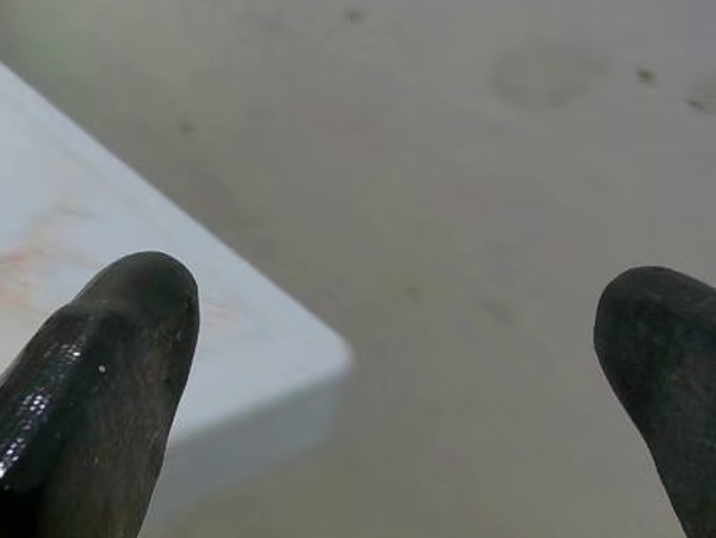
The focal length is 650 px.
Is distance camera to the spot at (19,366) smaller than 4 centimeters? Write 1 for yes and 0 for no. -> 0
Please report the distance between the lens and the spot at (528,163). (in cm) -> 42.5 centimeters
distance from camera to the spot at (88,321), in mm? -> 74 millimeters
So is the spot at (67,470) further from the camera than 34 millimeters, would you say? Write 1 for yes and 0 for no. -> 1
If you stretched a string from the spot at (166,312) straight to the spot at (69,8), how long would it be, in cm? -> 88.9 centimeters
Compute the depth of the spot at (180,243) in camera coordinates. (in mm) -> 333 millimeters
